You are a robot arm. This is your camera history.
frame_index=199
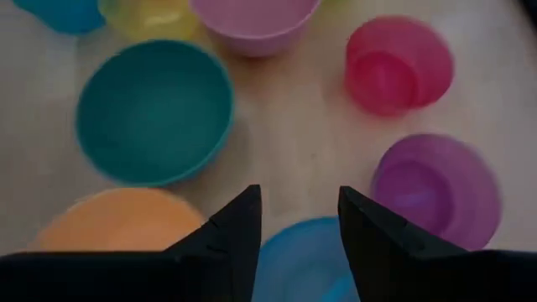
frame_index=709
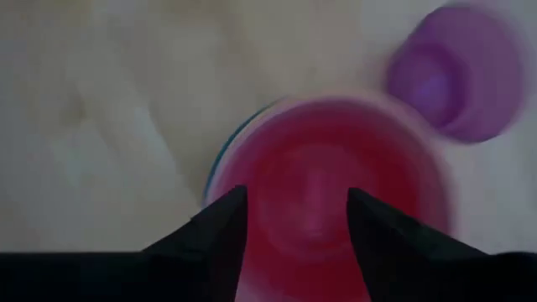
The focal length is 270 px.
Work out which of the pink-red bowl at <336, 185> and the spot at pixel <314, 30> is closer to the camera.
pink-red bowl at <336, 185>
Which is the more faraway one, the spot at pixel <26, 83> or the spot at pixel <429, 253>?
spot at pixel <26, 83>
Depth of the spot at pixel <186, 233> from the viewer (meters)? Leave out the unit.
0.069
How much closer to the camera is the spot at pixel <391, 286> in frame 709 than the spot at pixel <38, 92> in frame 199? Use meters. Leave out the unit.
0.271
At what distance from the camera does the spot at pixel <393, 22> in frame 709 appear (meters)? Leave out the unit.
0.271
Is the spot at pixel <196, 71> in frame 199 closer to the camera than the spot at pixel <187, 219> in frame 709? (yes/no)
no
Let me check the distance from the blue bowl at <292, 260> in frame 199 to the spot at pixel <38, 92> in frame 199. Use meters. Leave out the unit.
0.374
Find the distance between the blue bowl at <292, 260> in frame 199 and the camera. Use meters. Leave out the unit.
0.270
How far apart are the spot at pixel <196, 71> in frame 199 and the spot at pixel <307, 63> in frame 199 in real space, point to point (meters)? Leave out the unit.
0.142
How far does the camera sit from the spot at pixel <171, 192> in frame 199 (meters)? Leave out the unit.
0.306
